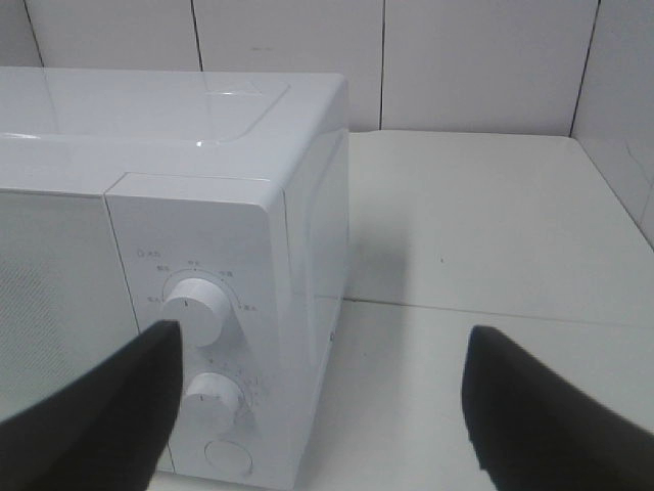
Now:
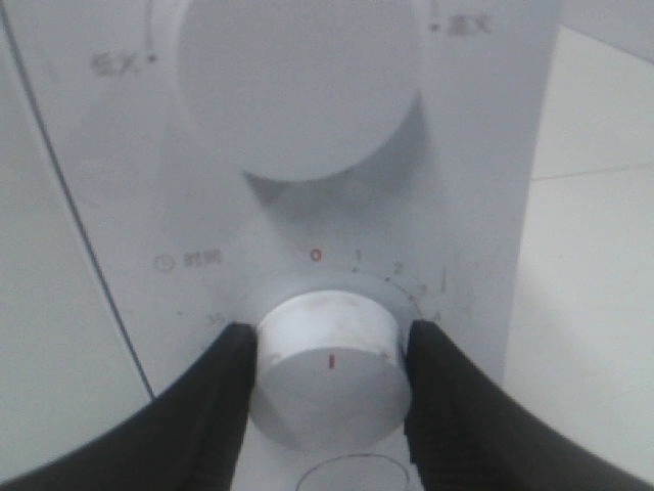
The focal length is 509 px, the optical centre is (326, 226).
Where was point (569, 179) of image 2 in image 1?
[483, 306]
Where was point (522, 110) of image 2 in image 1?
[269, 331]
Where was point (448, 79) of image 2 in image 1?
[243, 319]
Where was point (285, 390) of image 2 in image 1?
[188, 402]
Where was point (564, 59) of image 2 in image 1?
[565, 191]
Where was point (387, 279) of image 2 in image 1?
[232, 372]
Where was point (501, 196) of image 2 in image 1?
[267, 354]
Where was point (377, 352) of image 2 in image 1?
[215, 396]
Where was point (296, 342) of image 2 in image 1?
[193, 387]
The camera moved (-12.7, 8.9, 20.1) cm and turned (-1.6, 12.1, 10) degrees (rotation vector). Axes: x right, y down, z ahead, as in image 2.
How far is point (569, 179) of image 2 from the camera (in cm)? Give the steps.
Match in image 1: (483, 306)
Lens distortion: small
Corrected for the turn = (483, 306) rotated by (1.6, -12.1, -10) degrees = (381, 270)
Shift in x = 381 - 569 = -188 px
Pixels from centre = 381 - 326 = 55 px
Depth = (focal length * move right - pixels from centre * move ahead) / shift = (509 * (-12.7) - 55 * 20.1) / (-188) = (-6464.3 - 1105.5) / (-188) = -7569.8 / (-188) = 40.3 cm
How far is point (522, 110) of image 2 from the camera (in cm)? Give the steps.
Match in image 1: (269, 331)
Lens distortion: small
Corrected for the turn = (269, 331) rotated by (1.6, -12.1, -10) degrees = (176, 339)
Shift in x = 176 - 522 = -346 px
Pixels from centre = 176 - 326 = -150 px
Depth = (focal length * move right - pixels from centre * move ahead) / shift = (509 * (-12.7) - (-150) * 20.1) / (-346) = (-6464.3 - (-3015)) / (-346) = -3449.3 / (-346) = 10.0 cm
